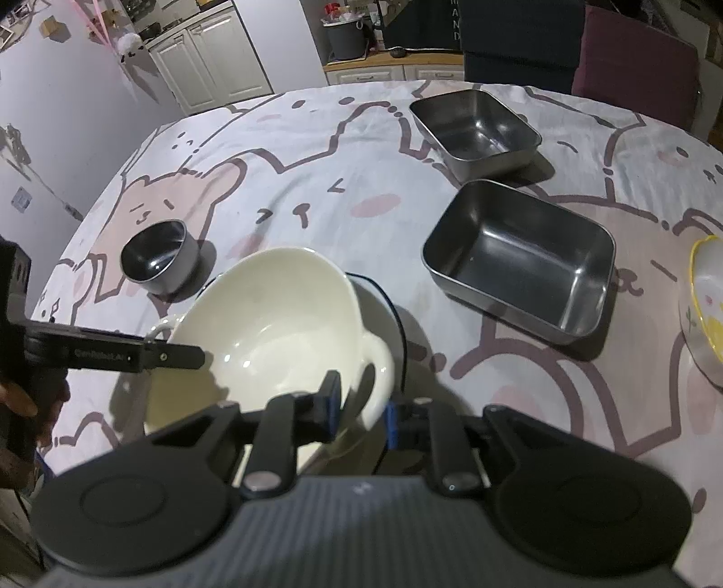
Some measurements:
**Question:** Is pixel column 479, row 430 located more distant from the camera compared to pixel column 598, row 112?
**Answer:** No

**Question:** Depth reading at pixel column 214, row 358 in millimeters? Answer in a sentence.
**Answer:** The camera sees pixel column 214, row 358 at a depth of 223 mm.

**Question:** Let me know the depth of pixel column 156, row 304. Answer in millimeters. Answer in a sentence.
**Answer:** The distance from the camera to pixel column 156, row 304 is 333 mm.

